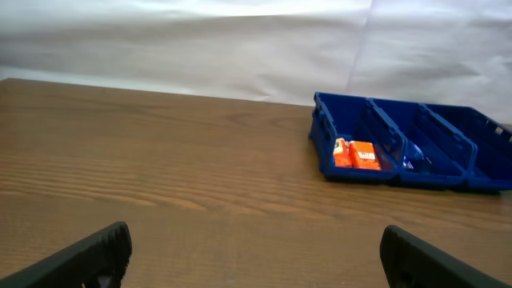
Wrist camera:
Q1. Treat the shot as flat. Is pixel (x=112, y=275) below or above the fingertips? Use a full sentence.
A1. In the shot, pixel (x=112, y=275) is below the fingertips.

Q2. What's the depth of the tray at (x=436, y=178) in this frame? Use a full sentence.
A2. From the look of it, the tray at (x=436, y=178) is 14.4 in from the camera.

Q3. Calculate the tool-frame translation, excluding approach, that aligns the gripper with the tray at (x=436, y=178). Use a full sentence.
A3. To line the gripper up with the tray at (x=436, y=178) in its own frame, it should move 9.8 in right and 5.2 in down.

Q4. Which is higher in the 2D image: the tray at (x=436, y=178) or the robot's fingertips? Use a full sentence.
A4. In the 2D image, the tray at (x=436, y=178) appears higher than the robot's fingertips.

